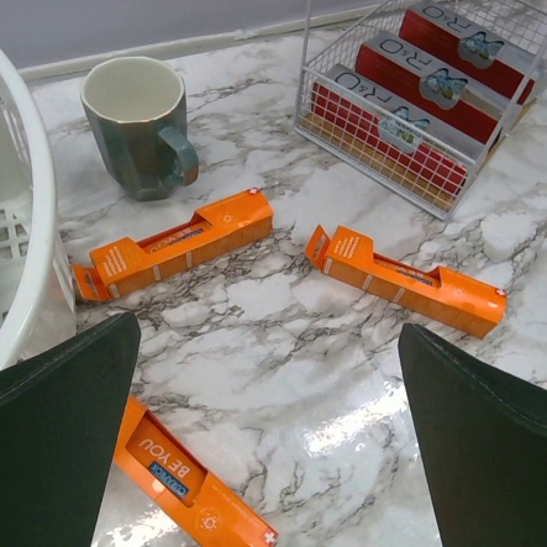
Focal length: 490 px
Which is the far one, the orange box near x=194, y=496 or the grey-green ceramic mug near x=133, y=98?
The grey-green ceramic mug
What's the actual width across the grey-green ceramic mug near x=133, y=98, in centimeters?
7.9 cm
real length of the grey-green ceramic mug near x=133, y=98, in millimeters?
126 mm
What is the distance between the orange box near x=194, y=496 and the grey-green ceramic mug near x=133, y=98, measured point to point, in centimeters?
32.6 cm
